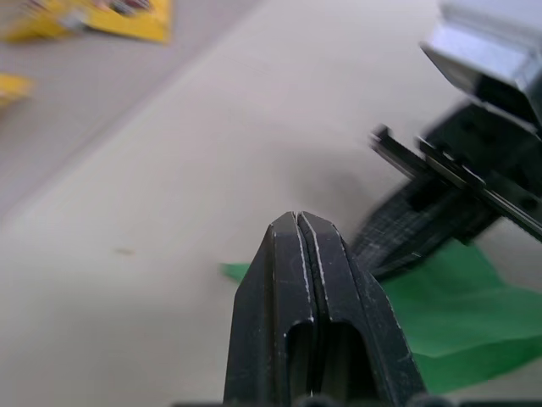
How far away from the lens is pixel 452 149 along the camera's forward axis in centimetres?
14.8

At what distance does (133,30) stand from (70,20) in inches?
2.00

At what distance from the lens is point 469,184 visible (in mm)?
144

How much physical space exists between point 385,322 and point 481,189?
0.353 feet

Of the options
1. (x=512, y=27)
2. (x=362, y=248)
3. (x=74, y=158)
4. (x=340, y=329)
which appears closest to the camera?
(x=340, y=329)

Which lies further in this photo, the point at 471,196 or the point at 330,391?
the point at 471,196

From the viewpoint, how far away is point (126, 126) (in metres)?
0.241

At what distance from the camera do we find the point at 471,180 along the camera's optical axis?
14.3 cm

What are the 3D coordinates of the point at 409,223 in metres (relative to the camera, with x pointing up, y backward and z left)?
(-0.009, -0.148, -0.061)

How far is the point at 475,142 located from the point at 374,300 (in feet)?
0.380

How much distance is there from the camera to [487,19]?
0.325 feet

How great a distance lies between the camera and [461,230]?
14.7 cm

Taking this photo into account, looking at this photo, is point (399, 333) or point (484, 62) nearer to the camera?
point (399, 333)

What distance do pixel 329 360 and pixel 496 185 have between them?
11.8 centimetres

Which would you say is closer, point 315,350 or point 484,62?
point 315,350

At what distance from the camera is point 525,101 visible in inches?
4.15

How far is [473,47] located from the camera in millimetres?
102

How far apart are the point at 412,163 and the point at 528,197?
0.056 m

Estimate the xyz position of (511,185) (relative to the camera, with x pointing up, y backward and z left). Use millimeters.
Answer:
(7, -137, -99)

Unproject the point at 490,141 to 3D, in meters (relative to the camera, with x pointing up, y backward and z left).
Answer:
(0.027, -0.145, -0.096)

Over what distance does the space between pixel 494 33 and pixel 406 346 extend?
0.318ft

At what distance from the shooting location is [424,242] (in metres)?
0.144

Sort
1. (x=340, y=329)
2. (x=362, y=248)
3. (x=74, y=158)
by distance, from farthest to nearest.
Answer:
1. (x=74, y=158)
2. (x=362, y=248)
3. (x=340, y=329)
